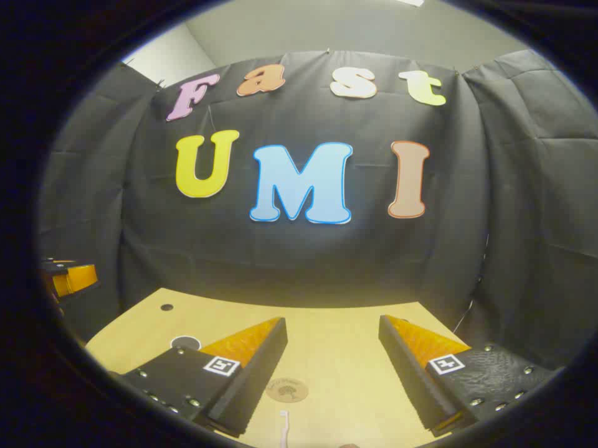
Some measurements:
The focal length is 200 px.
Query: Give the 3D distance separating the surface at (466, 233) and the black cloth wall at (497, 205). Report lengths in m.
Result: 0.237 m
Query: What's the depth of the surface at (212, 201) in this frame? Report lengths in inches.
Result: About 31.8 in from the camera.
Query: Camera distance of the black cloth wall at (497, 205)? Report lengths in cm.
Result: About 57.4 cm.
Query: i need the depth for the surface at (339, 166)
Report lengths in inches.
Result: 29.7 in, roughly.
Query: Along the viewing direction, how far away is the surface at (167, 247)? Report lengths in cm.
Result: Its depth is about 80.2 cm.
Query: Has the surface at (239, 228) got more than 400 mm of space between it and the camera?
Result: Yes
